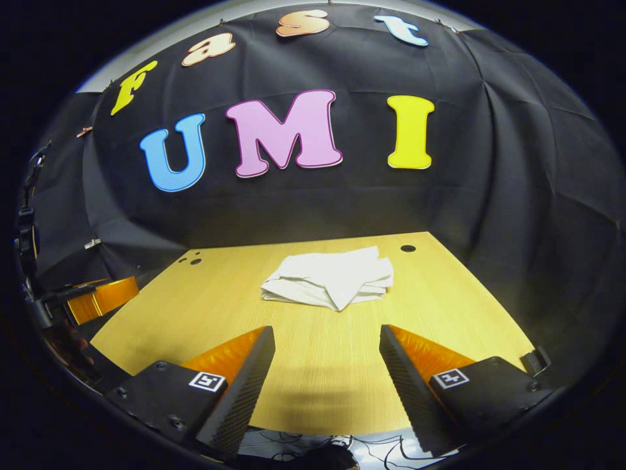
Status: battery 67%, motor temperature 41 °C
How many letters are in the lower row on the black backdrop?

Three letters

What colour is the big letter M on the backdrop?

The letter M is pinkish purple.

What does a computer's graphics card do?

It processes and produces the images shown on the screen.

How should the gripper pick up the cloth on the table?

Gently pinch a folded edge

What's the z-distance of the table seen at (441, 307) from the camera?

0.397 metres.

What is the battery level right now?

67%

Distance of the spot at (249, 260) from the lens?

0.738 metres.

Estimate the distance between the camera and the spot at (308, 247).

0.787 metres.

